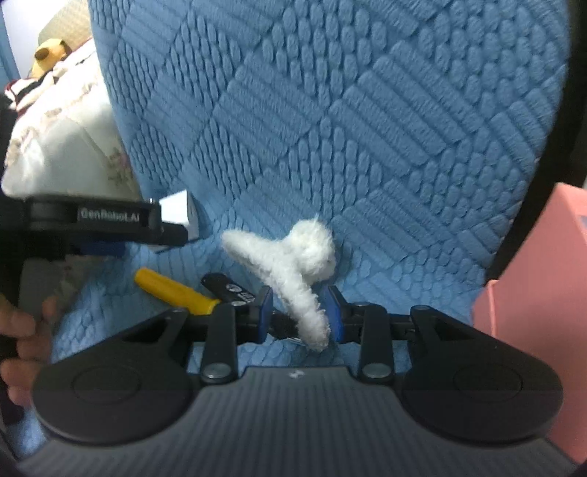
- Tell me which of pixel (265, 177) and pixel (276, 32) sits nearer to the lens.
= pixel (276, 32)
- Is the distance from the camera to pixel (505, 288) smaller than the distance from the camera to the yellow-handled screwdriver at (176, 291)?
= yes
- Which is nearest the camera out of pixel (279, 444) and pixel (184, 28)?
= pixel (279, 444)
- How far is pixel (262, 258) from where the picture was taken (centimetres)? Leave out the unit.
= 15.1
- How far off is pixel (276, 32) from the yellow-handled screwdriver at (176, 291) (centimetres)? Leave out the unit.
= 18.5
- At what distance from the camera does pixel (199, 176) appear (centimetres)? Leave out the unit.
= 22.7
